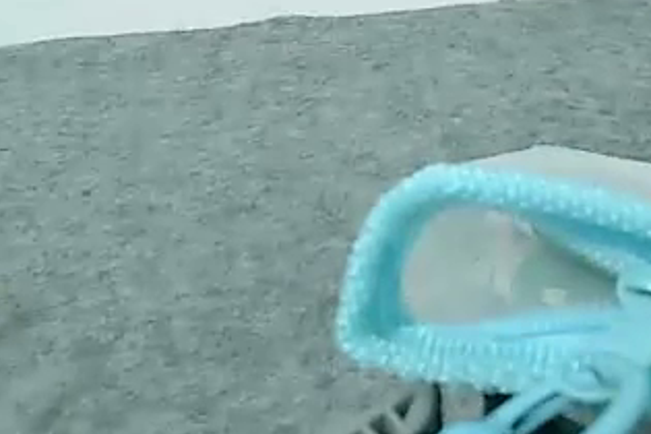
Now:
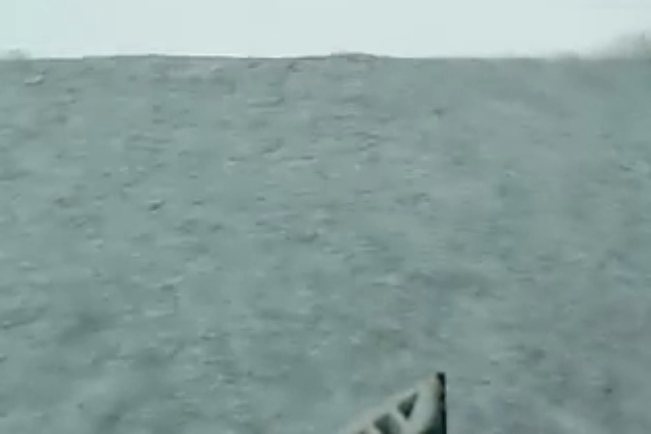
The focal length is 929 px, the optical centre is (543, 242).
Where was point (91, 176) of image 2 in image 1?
[18, 168]
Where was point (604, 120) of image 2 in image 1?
[549, 61]
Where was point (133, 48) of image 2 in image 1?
[55, 32]
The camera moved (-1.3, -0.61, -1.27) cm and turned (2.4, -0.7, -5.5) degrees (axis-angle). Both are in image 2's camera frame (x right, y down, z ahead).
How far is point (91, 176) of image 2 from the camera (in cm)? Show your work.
In image 1: (18, 168)
Lens distortion: small
With the camera's turn undone = (18, 168) rotated by (-2.4, 0.7, 5.5) degrees = (42, 158)
Disparity in x = 42 − 91 = -49 px
Pixels from centre = 42 − 543 = -501 px
Depth = (focal length × move right − pixels from centre × move ahead) / disparity = (929 × (-1.3) − (-501) × (-1.27)) / (-49) = (-1207.7 − 636.27) / (-49) = -1843.97 / (-49) = 37.6 cm
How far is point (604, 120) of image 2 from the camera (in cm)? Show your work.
In image 1: (549, 61)
Lens distortion: small
With the camera's turn undone = (549, 61) rotated by (-2.4, 0.7, 5.5) degrees = (576, 103)
Disparity in x = 576 − 604 = -28 px
Pixels from centre = 576 − 543 = 33 px
Depth = (focal length × move right − pixels from centre × move ahead) / disparity = (929 × (-1.3) − 33 × (-1.27)) / (-28) = (-1207.7 − (-41.91)) / (-28) = -1165.79 / (-28) = 41.6 cm
